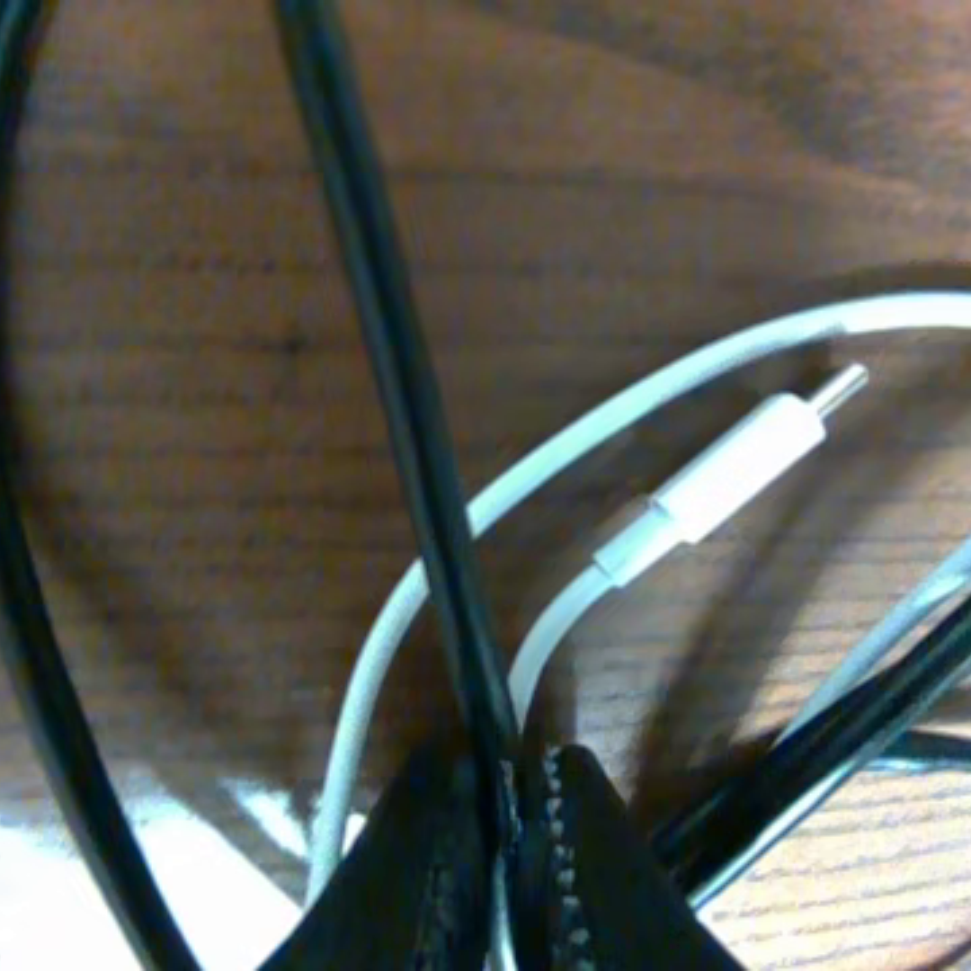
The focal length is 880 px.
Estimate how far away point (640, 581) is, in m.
0.094
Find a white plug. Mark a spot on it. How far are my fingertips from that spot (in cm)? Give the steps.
Where the fingertips would meet: at (494, 797), depth ≈ 9.5 cm
White plug: at (775, 435), depth ≈ 8.8 cm
Ahead = object depth - fingertip depth = 8.8 - 9.5 = -0.7 cm
Right of the fingertips ≈ 2.8 cm
Down from the fingertips ≈ -3.9 cm
Total distance = √(ahead² + right² + down²) = √((-0.7)² + 2.8² + (-3.9)²) = 4.9 cm
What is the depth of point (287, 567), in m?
0.085
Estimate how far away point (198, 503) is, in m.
0.082
